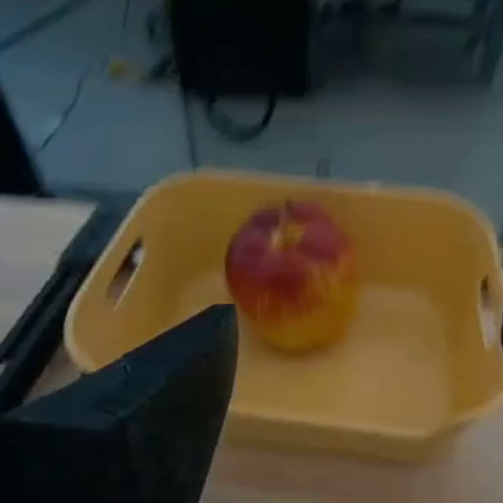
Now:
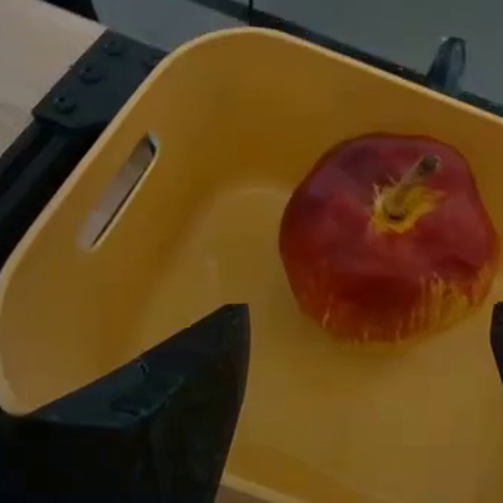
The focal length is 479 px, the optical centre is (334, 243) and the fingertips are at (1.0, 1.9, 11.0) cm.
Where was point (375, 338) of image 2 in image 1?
[290, 314]
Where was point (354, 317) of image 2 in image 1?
[274, 301]
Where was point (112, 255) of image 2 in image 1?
[127, 313]
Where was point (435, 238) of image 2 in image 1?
[308, 245]
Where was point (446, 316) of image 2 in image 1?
[328, 291]
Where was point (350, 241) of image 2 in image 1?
[262, 258]
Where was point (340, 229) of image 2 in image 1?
[256, 254]
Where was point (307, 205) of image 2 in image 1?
[235, 248]
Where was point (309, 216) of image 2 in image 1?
[237, 253]
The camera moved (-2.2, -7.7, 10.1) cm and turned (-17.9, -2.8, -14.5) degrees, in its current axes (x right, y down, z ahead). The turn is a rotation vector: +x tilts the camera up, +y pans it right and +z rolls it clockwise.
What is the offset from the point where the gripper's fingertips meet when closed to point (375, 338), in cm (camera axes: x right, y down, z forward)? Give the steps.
In image 1: (290, 314)
Lens distortion: small
With the camera's turn undone = (290, 314) rotated by (17.9, 2.8, 14.5) degrees = (316, 154)
Disparity in y = 154 - 338 = -184 px
Pixels from centre = 154 - 243 = -89 px
Depth = (focal length × move down - pixels from centre × move ahead) / disparity = (479 × (-7.7) - (-89) × 10.1) / (-184) = (-3688.3 - (-898.9)) / (-184) = -2789.4 / (-184) = 15.2 cm
Right of the camera = (x - centre x) × depth / focal length = (375 - 334) × 15.2 / 479 = 1.3 cm
Down from the camera = (y - centre y) × depth / focal length = (338 - 243) × 15.2 / 479 = 3.0 cm
Offset = (right, down, depth) - fingertips = (1.3, 3.0, 15.2) - (1.0, 1.9, 11.0) = (0.3, 1.1, 4.2) cm
Between the fingers? no
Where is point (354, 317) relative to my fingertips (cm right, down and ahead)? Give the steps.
In image 1: (274, 301)
Lens distortion: small
With the camera's turn undone = (274, 301) rotated by (17.9, 2.8, 14.5) degrees = (303, 137)
Disparity in y = 137 - 317 = -180 px
Pixels from centre = 137 - 243 = -106 px
Depth = (focal length × move down - pixels from centre × move ahead) / disparity = (479 × (-7.7) - (-106) × 10.1) / (-180) = (-3688.3 - (-1070.6)) / (-180) = -2617.7 / (-180) = 14.5 cm
Right of the camera = (x - centre x) × depth / focal length = (354 - 334) × 14.5 / 479 = 0.6 cm
Down from the camera = (y - centre y) × depth / focal length = (317 - 243) × 14.5 / 479 = 2.2 cm
Offset = (right, down, depth) - fingertips = (0.6, 2.2, 14.5) - (1.0, 1.9, 11.0) = (-0.4, 0.3, 3.5) cm
Between the fingers? no
